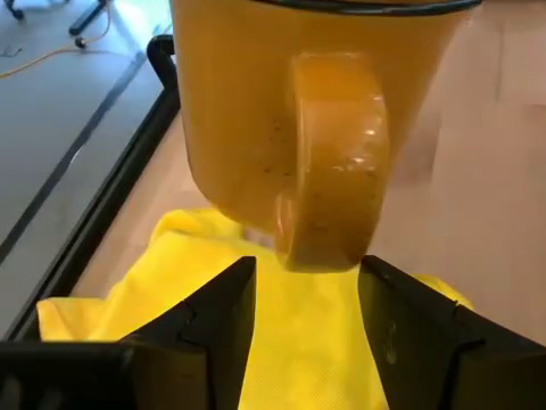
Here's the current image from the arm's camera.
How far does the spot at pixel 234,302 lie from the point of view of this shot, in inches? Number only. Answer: 2.9
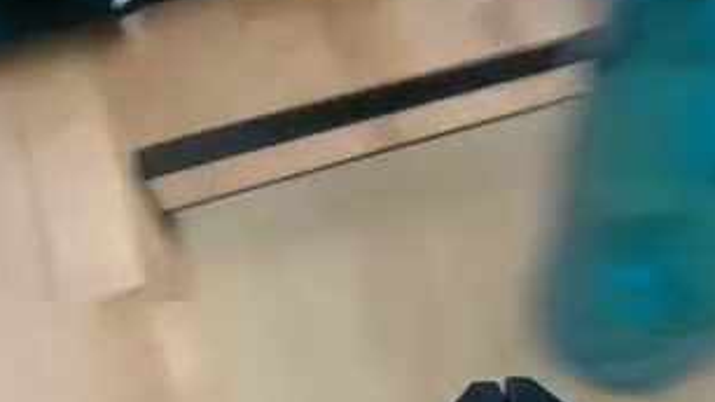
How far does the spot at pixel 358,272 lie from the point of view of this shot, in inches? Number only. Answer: 16.0
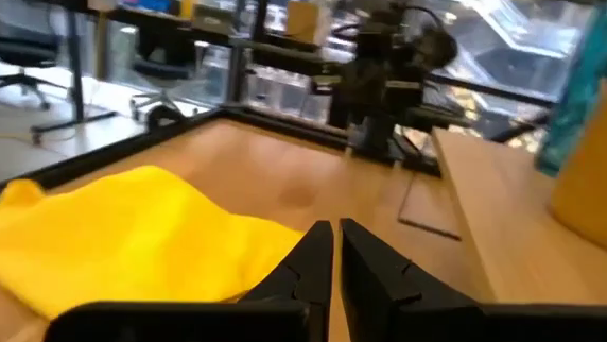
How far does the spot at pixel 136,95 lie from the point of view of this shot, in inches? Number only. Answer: 143.8
